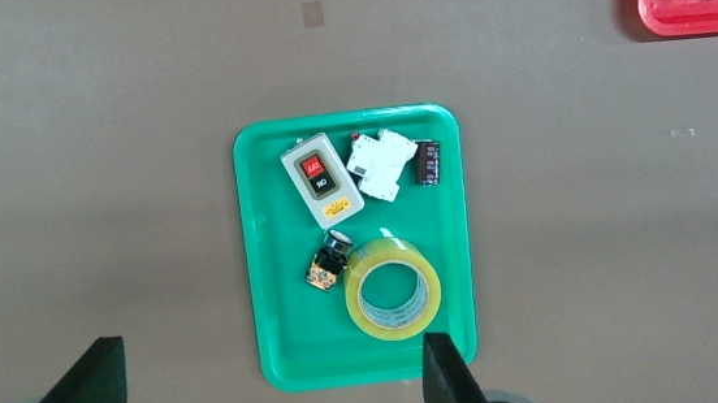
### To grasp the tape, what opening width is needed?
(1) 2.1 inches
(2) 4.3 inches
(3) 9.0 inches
(2)

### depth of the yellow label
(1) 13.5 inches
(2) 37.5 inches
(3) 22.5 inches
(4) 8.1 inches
(3)

